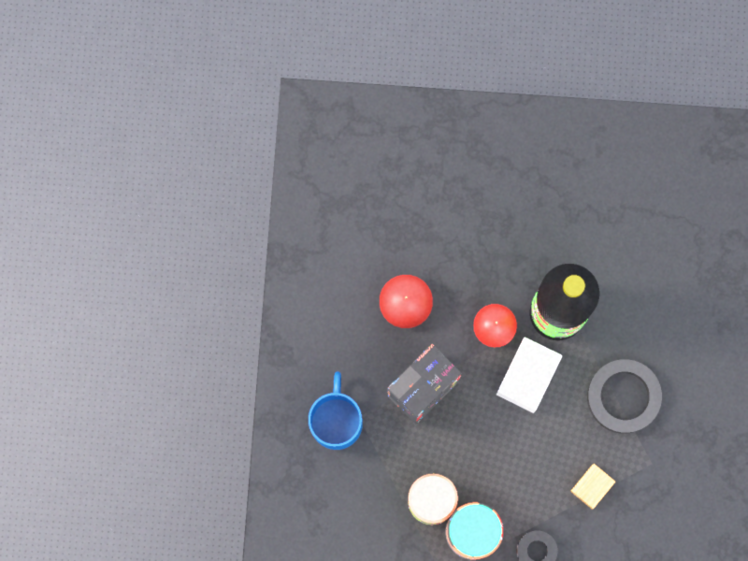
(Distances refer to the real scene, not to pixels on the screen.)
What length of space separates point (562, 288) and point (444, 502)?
15.28 inches

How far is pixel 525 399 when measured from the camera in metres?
3.240

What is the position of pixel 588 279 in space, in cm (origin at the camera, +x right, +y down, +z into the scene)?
(31.3, -0.2, 306.2)

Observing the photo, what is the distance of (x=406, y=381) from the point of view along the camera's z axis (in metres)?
3.144

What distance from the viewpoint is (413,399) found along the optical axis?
314.0 cm

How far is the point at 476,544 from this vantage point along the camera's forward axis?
3.135m

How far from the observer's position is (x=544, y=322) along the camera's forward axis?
317.3 centimetres

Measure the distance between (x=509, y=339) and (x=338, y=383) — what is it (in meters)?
0.277

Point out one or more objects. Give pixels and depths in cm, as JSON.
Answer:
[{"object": "jar", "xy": [474, 531], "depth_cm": 313.8}]

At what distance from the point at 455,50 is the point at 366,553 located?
1144mm

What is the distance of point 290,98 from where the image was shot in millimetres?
3368

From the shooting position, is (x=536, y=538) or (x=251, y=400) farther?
(x=251, y=400)

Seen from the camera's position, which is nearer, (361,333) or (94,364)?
(361,333)

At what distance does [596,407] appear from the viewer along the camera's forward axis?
10.726 ft

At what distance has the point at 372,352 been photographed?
3.309 meters

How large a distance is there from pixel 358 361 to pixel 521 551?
0.390m

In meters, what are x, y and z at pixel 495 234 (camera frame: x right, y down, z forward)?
(0.192, -0.073, 3.334)
